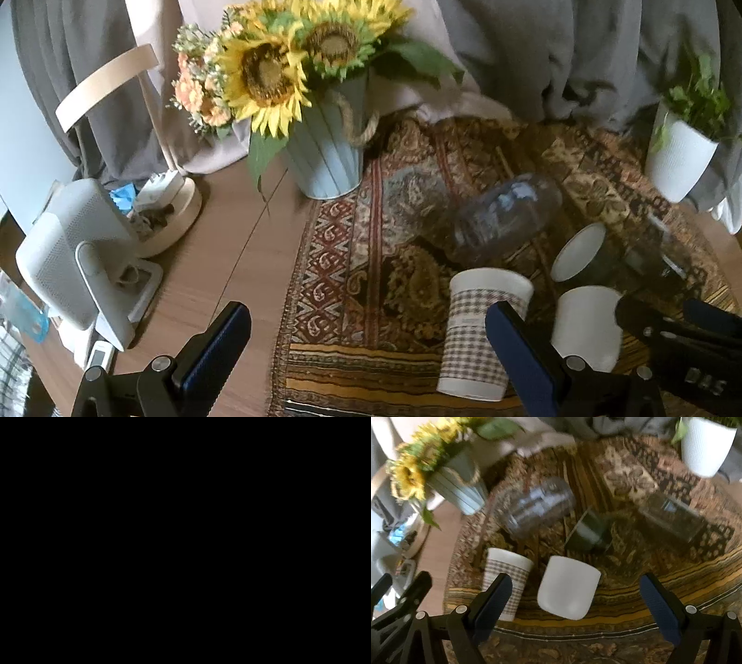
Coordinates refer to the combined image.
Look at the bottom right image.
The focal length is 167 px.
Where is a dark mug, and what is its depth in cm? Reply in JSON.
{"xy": [589, 531], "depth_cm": 20.9}
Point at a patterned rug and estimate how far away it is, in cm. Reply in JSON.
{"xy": [695, 585], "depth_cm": 17.8}
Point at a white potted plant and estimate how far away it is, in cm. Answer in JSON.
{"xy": [705, 448], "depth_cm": 23.3}
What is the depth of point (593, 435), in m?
0.391
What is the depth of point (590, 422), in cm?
35.6
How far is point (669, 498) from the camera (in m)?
0.212
